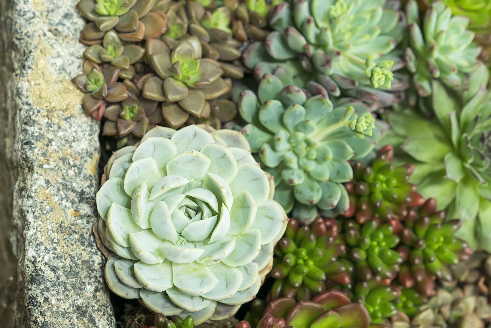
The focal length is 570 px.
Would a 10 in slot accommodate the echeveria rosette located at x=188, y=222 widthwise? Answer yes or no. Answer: Yes.
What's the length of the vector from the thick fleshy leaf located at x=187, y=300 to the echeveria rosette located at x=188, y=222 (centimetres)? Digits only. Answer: 4.6
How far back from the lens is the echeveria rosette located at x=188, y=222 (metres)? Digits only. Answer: 0.339
